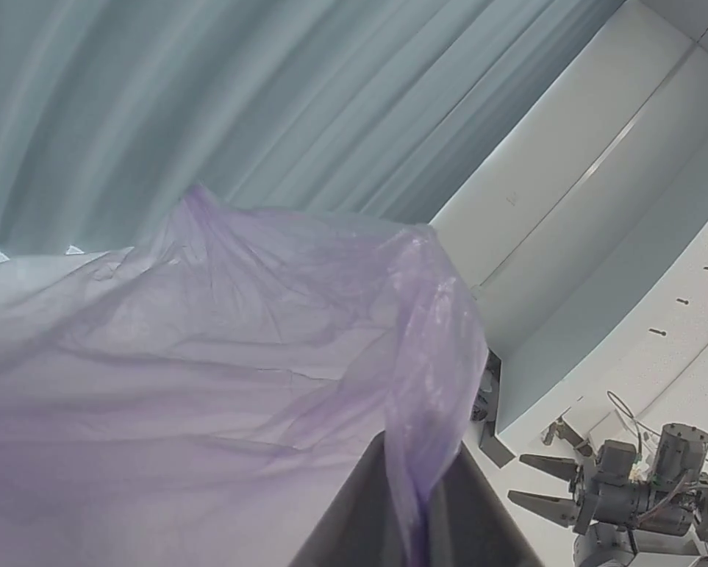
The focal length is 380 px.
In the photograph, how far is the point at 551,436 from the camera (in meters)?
2.102

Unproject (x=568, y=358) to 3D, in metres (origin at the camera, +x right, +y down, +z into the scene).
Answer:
(0.936, 0.354, 1.522)

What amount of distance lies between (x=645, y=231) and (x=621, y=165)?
551 millimetres

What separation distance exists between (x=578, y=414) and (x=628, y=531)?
2.390 metres

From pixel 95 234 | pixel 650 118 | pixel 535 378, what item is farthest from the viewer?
pixel 650 118

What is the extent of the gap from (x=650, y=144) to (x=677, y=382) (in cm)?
162.6

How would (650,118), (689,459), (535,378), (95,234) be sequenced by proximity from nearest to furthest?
1. (689,459)
2. (95,234)
3. (535,378)
4. (650,118)

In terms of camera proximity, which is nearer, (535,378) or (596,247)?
(535,378)

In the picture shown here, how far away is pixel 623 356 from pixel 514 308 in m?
1.150

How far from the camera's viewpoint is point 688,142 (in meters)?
1.876

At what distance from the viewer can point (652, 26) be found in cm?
184.3

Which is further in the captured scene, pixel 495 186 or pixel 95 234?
pixel 495 186

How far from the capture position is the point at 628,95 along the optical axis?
6.589 ft

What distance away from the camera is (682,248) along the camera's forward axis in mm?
1250

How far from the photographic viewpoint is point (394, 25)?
859 mm

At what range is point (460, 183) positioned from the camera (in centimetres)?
244.5

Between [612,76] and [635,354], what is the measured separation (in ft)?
6.318

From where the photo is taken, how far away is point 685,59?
1789mm

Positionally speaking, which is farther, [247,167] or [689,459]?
[247,167]

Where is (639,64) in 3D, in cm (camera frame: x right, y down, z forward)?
(199.5, -151.0, 193.5)

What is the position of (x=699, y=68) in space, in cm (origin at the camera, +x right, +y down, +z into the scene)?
(243.8, -147.4, 175.3)

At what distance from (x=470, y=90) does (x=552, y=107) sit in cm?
123.2

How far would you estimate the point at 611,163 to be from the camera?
6.977ft
